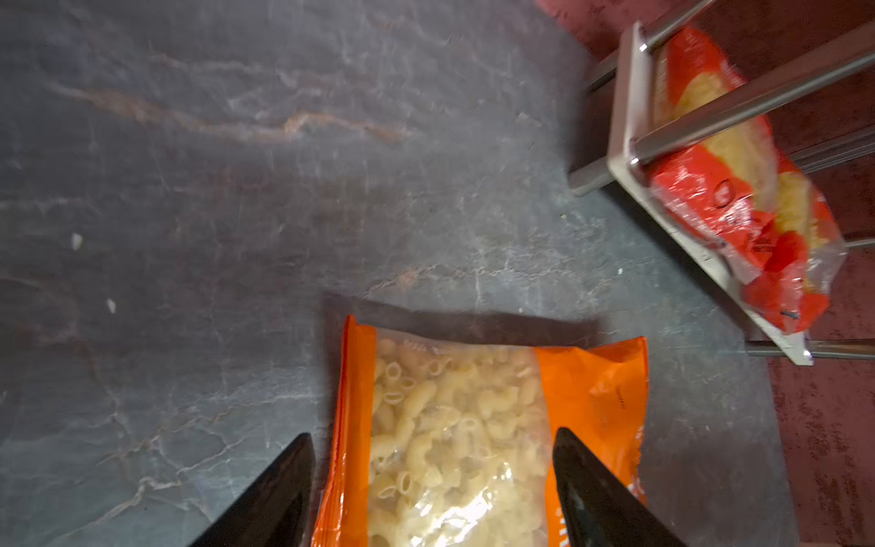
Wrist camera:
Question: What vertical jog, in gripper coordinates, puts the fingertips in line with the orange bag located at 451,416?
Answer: Go 5.1 cm down.

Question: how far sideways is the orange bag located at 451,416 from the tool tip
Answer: About 1.0 cm to the right, I think.

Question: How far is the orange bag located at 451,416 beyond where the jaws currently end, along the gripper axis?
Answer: It's 5.3 cm.

